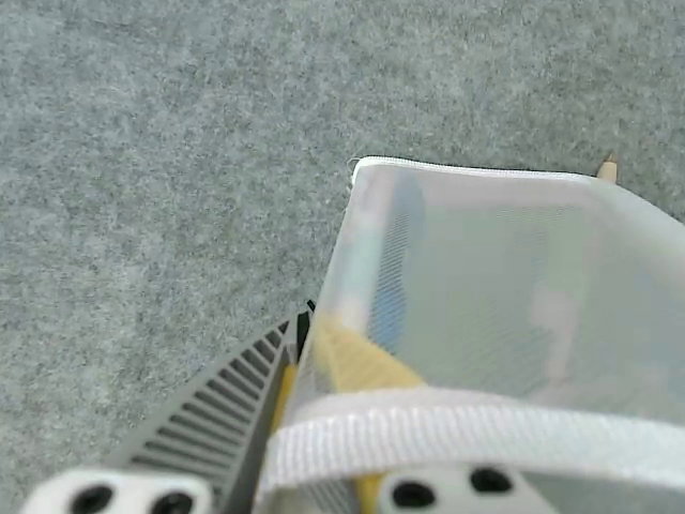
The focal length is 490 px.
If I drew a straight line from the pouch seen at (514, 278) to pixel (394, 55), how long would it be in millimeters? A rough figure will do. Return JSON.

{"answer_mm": 132}

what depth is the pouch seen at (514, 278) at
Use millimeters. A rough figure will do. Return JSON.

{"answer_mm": 253}

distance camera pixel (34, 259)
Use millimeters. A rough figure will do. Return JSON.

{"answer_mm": 238}

